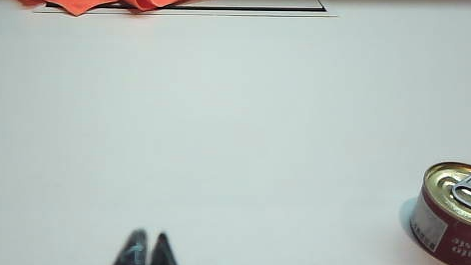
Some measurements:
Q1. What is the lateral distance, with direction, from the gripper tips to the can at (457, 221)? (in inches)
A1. 6.2 inches right

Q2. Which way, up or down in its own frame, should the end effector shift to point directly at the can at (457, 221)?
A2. down

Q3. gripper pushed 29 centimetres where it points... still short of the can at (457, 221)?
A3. nope

